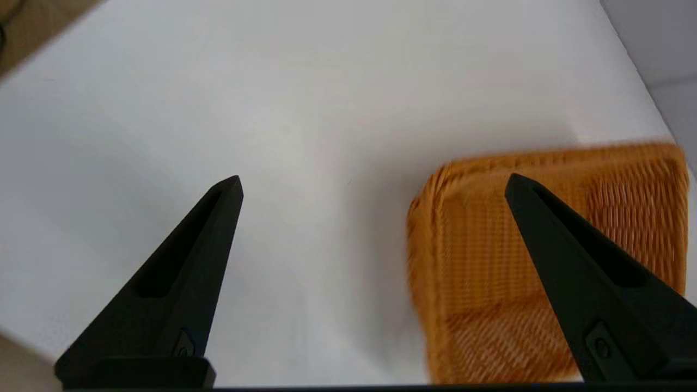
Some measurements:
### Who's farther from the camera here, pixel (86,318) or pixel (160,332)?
Pixel (86,318)

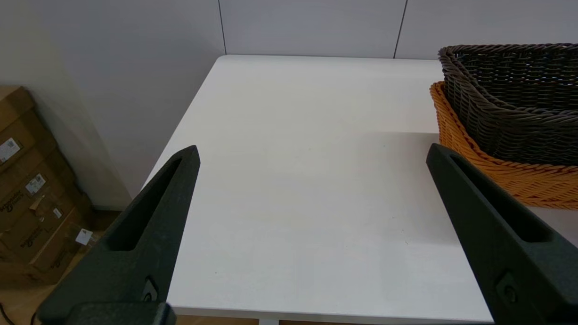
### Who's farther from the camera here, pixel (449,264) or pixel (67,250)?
Pixel (67,250)

